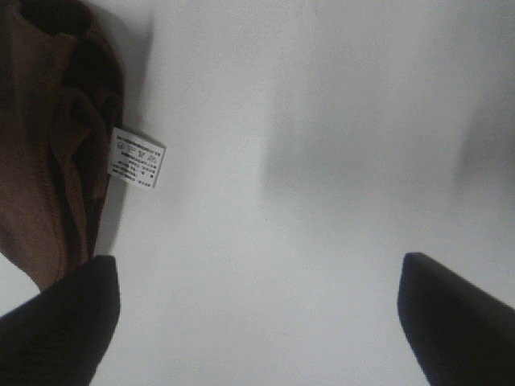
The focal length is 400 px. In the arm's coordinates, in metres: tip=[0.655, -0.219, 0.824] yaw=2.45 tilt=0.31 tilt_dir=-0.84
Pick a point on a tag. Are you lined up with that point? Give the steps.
Tag: pixel (134, 158)
Going straight down, the gripper lands at: (305, 195)
Offset right in the picture ≈ -0.091 m
Offset up in the picture ≈ 0.011 m
Picture right, in the arm's axes = (cos(yaw), sin(yaw)) = (cos(2.45), sin(2.45)) = (-0.770, 0.638)
Picture up, in the arm's axes = (-sin(yaw), cos(yaw)) = (-0.638, -0.770)
Move = offset right × picture right + offset up × picture up = -0.091 × (-0.770, 0.638) + 0.011 × (-0.638, -0.770) = (0.063, -0.067) m
New position = tip + move = (0.655, -0.219) + (0.063, -0.067) = (0.718, -0.286) m
Distance to move = √(0.063² + (-0.067)²) = 0.092 m
Lined up (within 0.02 m)? 0.092 ≥ 0.02, so no
